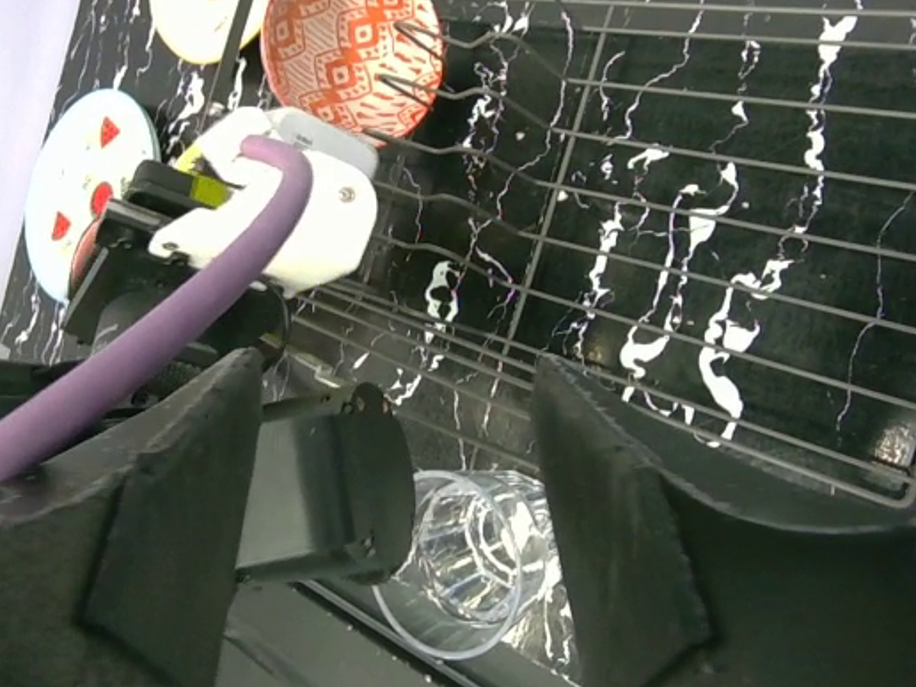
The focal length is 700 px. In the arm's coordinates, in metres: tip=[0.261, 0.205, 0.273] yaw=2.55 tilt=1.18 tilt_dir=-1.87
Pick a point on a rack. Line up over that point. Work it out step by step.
Rack: pixel (675, 164)
Where the gripper would land: (682, 402)
Offset right in the picture ≈ 0.009 m
Offset up in the picture ≈ 0.127 m
Picture right, in the arm's axes = (cos(yaw), sin(yaw)) = (cos(2.55), sin(2.55)) = (-0.830, 0.558)
Picture up, in the arm's axes = (-sin(yaw), cos(yaw)) = (-0.558, -0.830)
Move = offset right × picture right + offset up × picture up = 0.009 × (-0.830, 0.558) + 0.127 × (-0.558, -0.830) = (-0.078, -0.100) m
New position = tip + move = (0.261, 0.205) + (-0.078, -0.100) = (0.183, 0.105) m
Distance to move = √((-0.078)² + (-0.100)²) = 0.127 m
Already lined up (within 0.02 m)? 0.127 ≥ 0.02, so no
